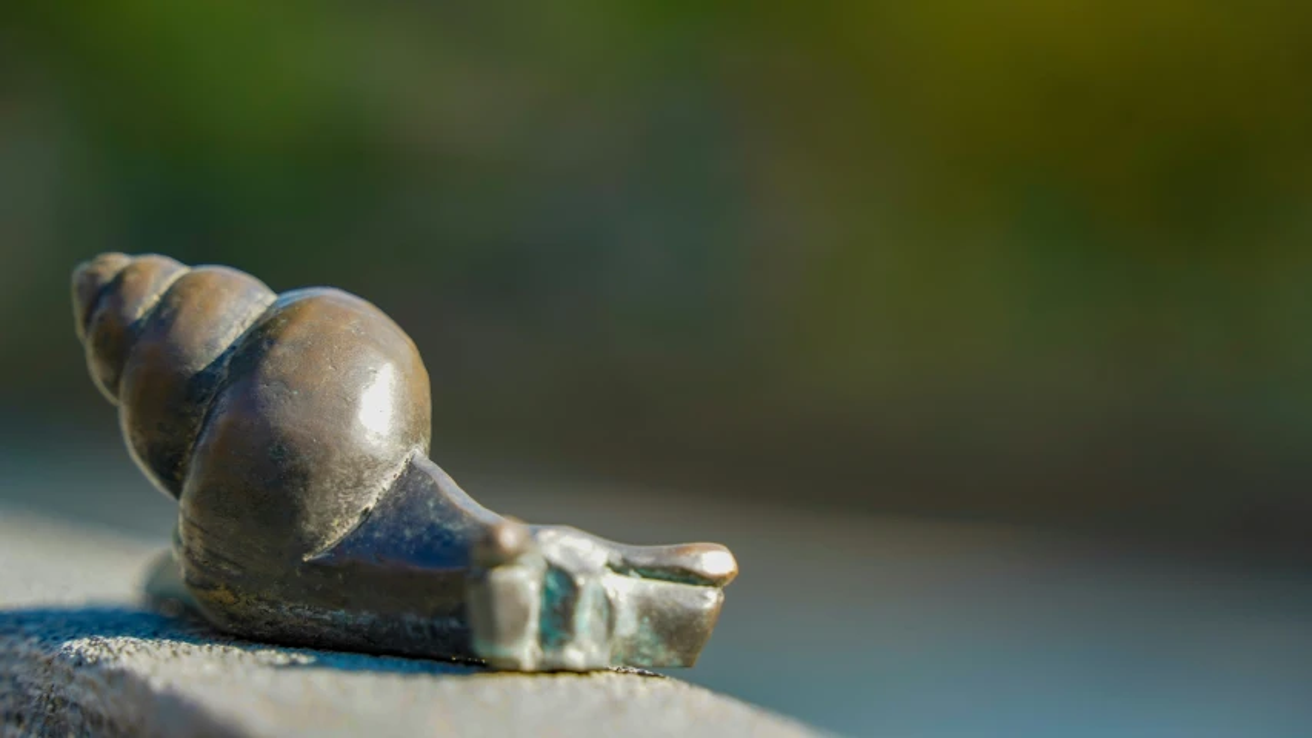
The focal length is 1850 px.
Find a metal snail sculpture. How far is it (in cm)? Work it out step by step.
Pixel: (354, 489)
Edge pixels: (77, 319), (691, 664)
Span in pixels = √((691 - 77)² + (664 - 319)²) = 704 px
True span ≈ 8.0 cm
Depth = focal length × true span / span in pixels = 1850 × 8.0 / 704 = 21.0 cm
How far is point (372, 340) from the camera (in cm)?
21.9
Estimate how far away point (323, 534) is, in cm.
20.9
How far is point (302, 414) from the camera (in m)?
0.210
